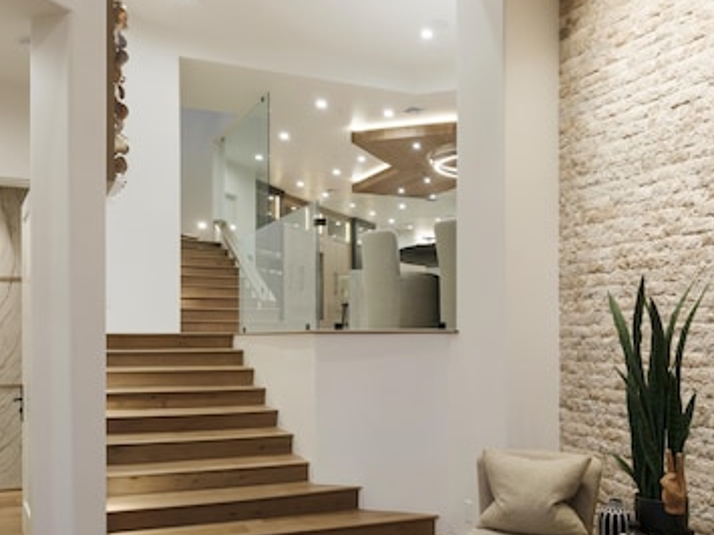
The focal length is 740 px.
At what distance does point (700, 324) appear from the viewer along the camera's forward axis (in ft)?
10.8

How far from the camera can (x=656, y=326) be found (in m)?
2.81

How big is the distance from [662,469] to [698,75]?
185 cm

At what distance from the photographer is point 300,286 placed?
5.65 metres

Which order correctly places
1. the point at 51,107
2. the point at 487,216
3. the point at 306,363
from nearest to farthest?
1. the point at 51,107
2. the point at 487,216
3. the point at 306,363

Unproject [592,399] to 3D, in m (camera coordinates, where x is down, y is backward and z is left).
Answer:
(0.74, -4.02, -1.32)

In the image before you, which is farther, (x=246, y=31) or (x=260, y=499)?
(x=246, y=31)

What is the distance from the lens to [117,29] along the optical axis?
4925 mm

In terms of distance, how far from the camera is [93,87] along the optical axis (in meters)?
3.78

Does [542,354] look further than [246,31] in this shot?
No

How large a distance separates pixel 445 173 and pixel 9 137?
20.5 ft

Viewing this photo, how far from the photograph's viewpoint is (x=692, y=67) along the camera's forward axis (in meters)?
3.45

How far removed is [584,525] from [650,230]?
149 cm

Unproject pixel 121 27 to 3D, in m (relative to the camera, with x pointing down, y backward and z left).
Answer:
(-1.56, -5.07, 1.52)

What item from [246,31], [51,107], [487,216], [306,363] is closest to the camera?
[51,107]

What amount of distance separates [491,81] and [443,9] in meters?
3.25

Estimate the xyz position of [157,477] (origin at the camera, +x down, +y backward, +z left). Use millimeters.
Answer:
(1312, -4666, 1230)

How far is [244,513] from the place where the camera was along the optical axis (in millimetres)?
4512

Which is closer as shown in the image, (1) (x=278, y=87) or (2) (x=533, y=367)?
(2) (x=533, y=367)

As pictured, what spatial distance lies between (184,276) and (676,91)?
6.70 metres

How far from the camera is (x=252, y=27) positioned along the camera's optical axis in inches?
310

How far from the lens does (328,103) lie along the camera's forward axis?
30.3 feet

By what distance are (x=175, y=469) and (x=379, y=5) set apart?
15.7 feet
